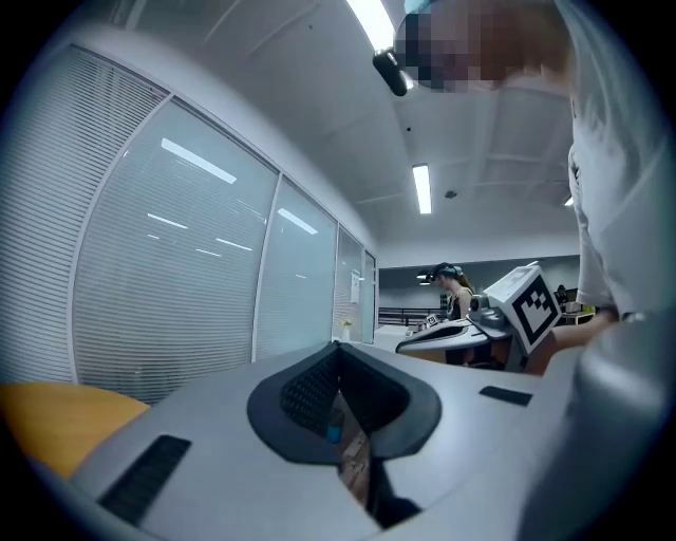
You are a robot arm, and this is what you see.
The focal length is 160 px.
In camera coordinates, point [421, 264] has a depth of 129.2 inches.
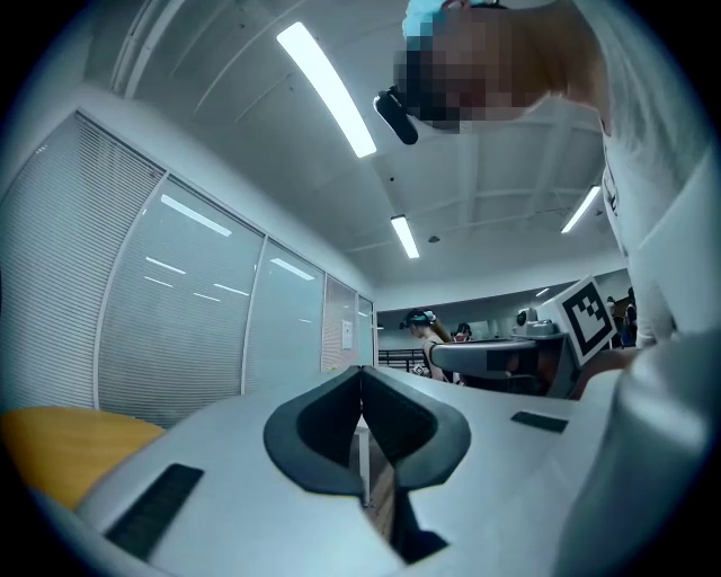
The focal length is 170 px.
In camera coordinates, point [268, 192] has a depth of 63.0 inches.
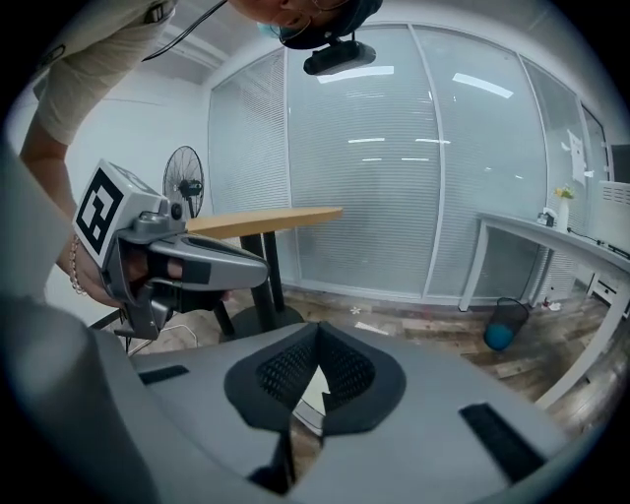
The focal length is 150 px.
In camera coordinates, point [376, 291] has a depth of 43.5 inches.
